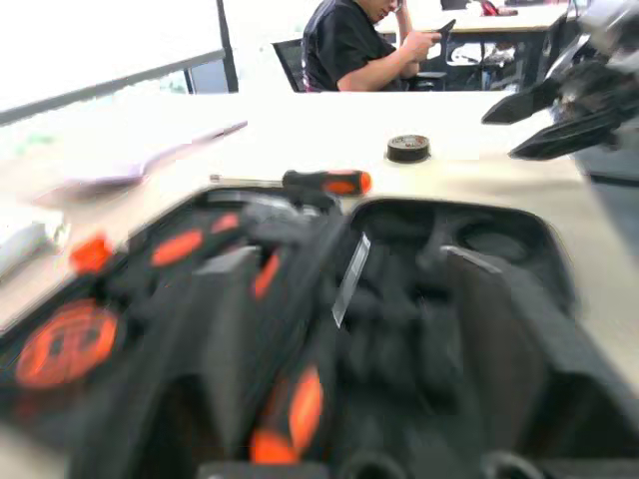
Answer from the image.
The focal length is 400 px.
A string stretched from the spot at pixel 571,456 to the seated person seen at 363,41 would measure one hundred twenty centimetres.
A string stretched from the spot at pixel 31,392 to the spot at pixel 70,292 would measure eight centimetres.
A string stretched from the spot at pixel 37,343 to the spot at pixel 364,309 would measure eighteen centimetres.
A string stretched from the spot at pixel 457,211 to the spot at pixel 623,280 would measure eleven centimetres.
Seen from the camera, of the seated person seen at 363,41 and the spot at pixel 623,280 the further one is the seated person seen at 363,41.
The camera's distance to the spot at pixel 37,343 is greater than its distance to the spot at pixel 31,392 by three centimetres.
